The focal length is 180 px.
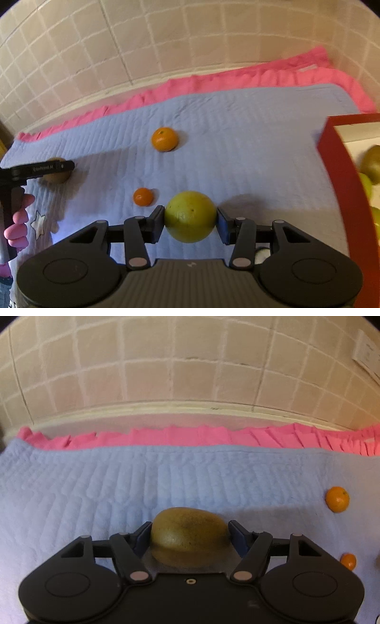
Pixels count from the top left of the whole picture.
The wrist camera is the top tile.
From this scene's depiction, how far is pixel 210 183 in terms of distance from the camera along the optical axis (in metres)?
0.233

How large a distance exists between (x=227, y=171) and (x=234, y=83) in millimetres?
213

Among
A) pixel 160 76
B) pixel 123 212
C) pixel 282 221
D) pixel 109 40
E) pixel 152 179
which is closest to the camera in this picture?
pixel 282 221

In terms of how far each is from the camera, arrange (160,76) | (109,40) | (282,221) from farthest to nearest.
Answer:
(160,76)
(109,40)
(282,221)

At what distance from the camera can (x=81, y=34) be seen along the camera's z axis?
0.795 feet

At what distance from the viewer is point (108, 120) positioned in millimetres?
345

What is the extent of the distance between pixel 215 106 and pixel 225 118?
0.039 meters

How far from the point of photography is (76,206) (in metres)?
0.243

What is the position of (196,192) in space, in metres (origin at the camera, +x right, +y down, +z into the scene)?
(0.004, 0.020, 0.134)

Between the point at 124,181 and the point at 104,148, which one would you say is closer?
the point at 124,181

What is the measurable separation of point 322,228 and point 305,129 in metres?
0.168

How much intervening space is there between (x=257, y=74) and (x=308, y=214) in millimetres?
297

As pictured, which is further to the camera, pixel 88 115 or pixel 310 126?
pixel 88 115

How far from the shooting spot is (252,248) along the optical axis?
0.064 metres

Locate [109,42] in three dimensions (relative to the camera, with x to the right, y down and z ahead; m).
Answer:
(-0.173, -0.264, 0.277)

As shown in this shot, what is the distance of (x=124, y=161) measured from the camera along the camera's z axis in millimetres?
276

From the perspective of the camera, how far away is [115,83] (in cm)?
36.9

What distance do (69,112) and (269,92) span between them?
505 millimetres

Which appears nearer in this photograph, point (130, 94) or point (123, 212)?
point (123, 212)

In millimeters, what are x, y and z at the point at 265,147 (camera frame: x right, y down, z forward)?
(111, -30, 250)

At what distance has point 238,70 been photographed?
340 millimetres

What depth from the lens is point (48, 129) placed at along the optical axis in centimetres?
37.9

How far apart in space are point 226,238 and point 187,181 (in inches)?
5.75
